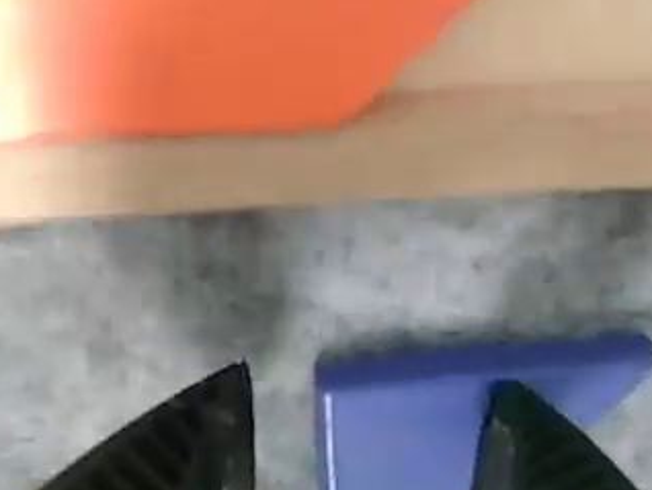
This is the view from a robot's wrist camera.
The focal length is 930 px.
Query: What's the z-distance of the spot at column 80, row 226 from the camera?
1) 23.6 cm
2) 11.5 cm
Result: 2)
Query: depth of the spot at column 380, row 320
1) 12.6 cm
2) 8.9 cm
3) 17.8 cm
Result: 1)
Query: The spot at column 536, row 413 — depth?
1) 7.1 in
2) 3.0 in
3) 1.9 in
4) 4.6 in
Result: 4)
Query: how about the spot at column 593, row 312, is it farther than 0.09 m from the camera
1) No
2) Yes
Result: 2)
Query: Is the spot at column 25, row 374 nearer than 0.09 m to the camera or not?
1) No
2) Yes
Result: 1)
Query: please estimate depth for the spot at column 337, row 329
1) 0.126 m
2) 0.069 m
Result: 1)
